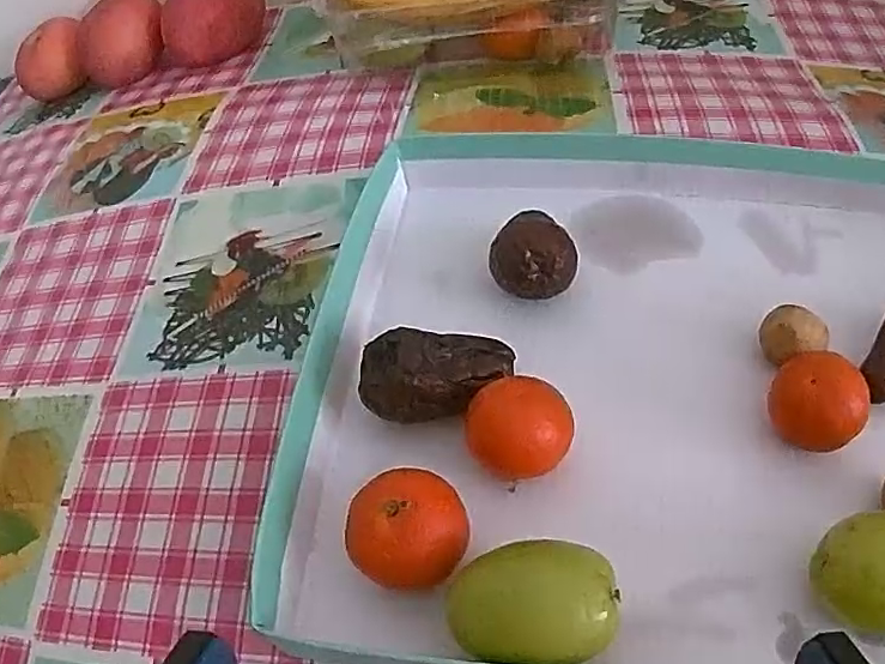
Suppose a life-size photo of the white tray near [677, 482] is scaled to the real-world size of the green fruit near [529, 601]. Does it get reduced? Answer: Yes.
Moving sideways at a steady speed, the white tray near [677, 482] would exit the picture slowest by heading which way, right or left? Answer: Left.
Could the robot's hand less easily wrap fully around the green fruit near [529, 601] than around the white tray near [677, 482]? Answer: No.
